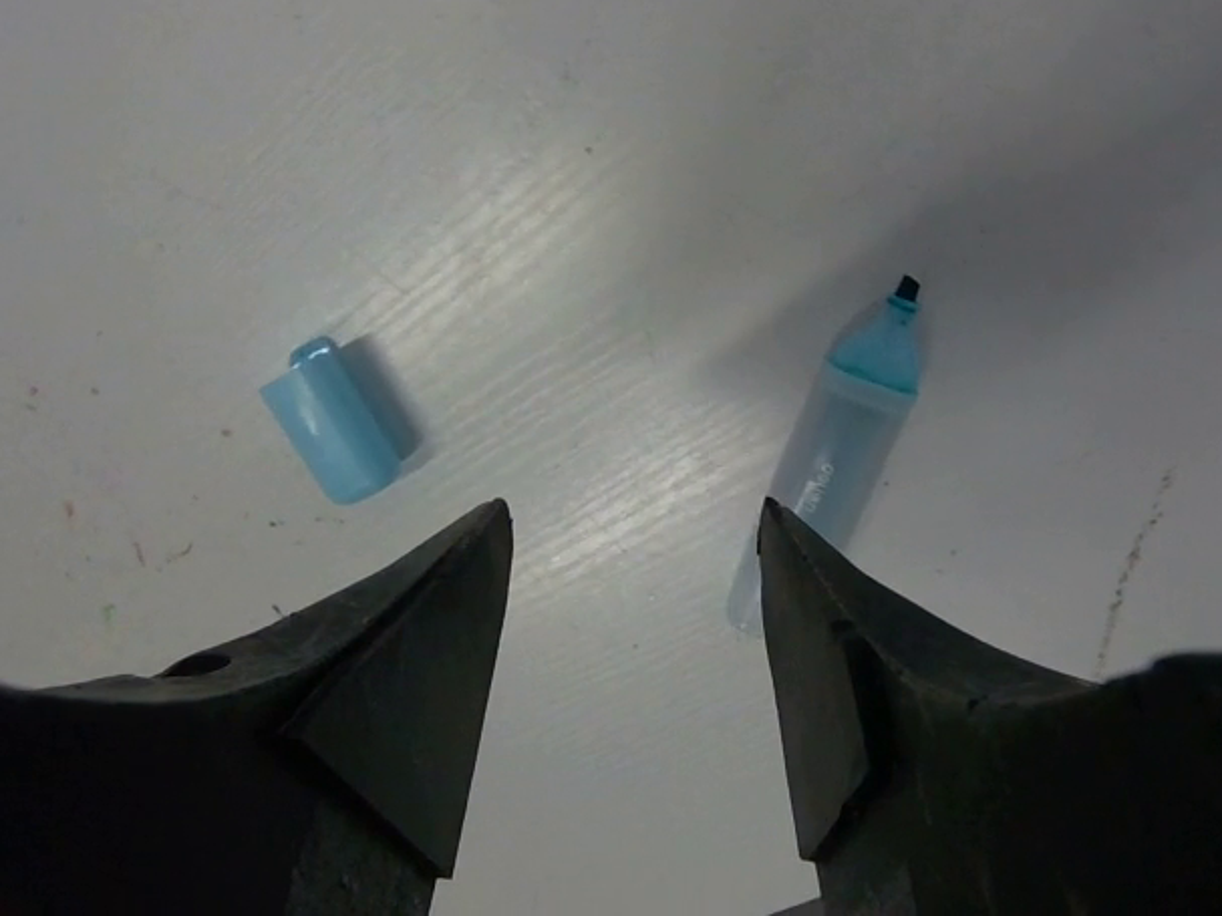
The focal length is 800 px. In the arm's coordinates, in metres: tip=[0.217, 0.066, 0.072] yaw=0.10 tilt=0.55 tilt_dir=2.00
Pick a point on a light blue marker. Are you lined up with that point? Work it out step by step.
Light blue marker: at (860, 401)
Where the gripper would land: (692, 412)
Offset right in the image ≈ 0.043 m
Offset up in the image ≈ 0.010 m
Image right, in the arm's axes = (cos(yaw), sin(yaw)) = (cos(0.10), sin(0.10)) = (0.995, 0.100)
Image up, in the arm's axes = (-sin(yaw), cos(yaw)) = (-0.100, 0.995)
Move = offset right × image right + offset up × image up = 0.043 × (0.995, 0.100) + 0.010 × (-0.100, 0.995) = (0.042, 0.014) m
Target = tip + move = (0.217, 0.066) + (0.042, 0.014) = (0.259, 0.080) m
Length of the move = √(0.042² + 0.014²) = 0.044 m
Lined up (within 0.02 m)? 0.044 ≥ 0.02, so no
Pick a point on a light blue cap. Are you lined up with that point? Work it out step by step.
Light blue cap: at (329, 421)
Where the gripper would land: (692, 412)
Offset right in the image ≈ -0.096 m
Offset up in the image ≈ -0.003 m
Image right, in the arm's axes = (cos(yaw), sin(yaw)) = (cos(0.10), sin(0.10)) = (0.995, 0.100)
Image up, in the arm's axes = (-sin(yaw), cos(yaw)) = (-0.100, 0.995)
Move = offset right × image right + offset up × image up = -0.096 × (0.995, 0.100) + (-0.003) × (-0.100, 0.995) = (-0.095, -0.013) m
Target = tip + move = (0.217, 0.066) + (-0.095, -0.013) = (0.122, 0.053) m
Length of the move = √((-0.095)² + (-0.013)²) = 0.096 m
Lined up (within 0.02 m)? 0.096 ≥ 0.02, so no
